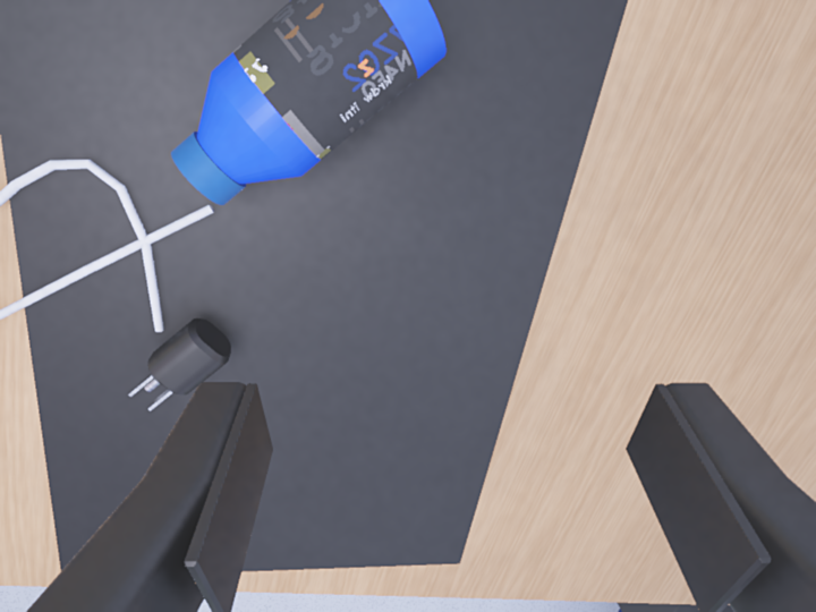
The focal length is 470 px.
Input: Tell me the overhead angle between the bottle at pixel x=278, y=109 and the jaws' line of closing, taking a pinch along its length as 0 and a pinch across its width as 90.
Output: 38°
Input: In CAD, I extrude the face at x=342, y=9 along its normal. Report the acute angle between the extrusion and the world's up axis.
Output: 23°
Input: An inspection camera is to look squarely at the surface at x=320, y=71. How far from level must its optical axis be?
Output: 90°
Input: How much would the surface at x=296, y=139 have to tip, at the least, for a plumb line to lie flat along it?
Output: 61°
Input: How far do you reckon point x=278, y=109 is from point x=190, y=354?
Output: 133mm
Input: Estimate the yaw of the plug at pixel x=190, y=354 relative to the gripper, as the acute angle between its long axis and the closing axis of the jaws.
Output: 38°
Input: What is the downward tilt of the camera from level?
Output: 64°
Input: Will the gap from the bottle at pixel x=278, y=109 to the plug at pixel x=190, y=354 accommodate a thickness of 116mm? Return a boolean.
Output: false
